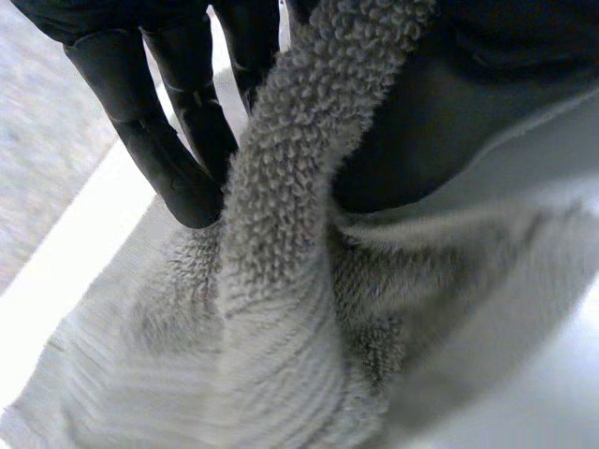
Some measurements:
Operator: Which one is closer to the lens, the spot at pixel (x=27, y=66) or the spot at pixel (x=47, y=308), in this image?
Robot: spot at pixel (x=47, y=308)
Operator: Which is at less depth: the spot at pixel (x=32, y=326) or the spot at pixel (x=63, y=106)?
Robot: spot at pixel (x=32, y=326)
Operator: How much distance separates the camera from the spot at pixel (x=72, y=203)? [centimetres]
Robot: 51.2
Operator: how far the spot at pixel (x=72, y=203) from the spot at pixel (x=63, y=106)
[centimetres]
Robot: 13.1
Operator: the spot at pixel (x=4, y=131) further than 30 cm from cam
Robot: yes
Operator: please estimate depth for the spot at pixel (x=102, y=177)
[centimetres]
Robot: 48.5
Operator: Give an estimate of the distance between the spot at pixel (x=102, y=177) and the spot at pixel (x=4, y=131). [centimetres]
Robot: 12.3
